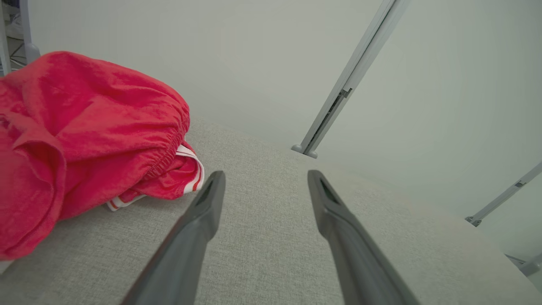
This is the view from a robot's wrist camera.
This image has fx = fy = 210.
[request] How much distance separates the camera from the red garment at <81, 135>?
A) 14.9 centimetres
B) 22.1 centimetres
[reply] A)
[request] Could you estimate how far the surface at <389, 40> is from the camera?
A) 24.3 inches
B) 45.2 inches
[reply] A)
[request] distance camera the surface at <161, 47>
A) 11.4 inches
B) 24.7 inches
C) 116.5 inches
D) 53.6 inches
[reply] B)
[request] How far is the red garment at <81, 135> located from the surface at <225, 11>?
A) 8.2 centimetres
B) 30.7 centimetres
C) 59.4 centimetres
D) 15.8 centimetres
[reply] C)
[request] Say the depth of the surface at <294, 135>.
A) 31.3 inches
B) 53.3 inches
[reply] A)
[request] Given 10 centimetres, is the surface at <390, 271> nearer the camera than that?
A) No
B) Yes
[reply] B)
